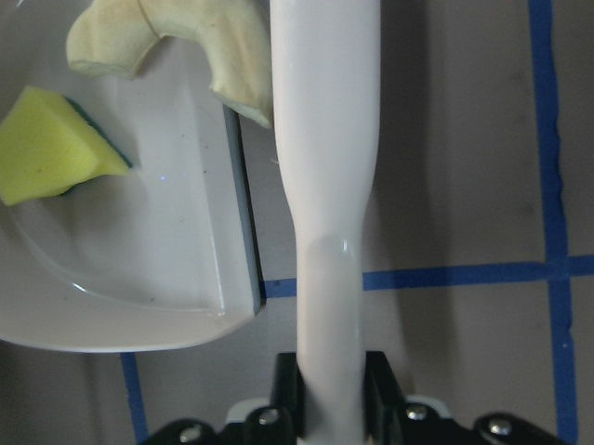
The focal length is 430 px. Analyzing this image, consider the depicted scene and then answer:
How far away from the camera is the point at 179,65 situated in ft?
0.738

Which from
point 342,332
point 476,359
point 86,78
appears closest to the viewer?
point 342,332

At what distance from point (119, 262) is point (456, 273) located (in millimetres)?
185

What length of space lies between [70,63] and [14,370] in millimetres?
204

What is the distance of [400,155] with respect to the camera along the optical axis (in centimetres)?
21.3

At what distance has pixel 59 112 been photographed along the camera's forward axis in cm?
21.8

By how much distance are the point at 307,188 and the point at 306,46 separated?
51mm

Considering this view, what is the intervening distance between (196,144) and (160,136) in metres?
0.021

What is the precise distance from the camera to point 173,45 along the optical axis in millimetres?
223

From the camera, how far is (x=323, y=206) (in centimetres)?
15.8

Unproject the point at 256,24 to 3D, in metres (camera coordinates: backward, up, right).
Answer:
(-0.193, 0.088, -0.018)

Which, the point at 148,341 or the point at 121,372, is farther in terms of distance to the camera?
the point at 121,372

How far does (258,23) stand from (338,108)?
0.223ft

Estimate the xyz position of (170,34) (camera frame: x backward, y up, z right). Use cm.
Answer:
(-20.8, 9.0, -6.1)

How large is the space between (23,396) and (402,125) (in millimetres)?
293

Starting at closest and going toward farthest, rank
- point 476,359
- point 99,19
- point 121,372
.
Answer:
point 99,19 → point 476,359 → point 121,372

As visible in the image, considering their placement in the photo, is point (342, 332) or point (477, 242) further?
point (477, 242)

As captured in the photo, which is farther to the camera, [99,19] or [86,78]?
[86,78]

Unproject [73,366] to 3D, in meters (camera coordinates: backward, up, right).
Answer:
(-0.272, -0.091, -0.141)

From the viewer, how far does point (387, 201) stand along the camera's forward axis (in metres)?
0.217

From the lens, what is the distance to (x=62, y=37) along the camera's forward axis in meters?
0.239

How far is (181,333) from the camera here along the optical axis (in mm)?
239

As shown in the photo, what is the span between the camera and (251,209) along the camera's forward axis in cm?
23.7
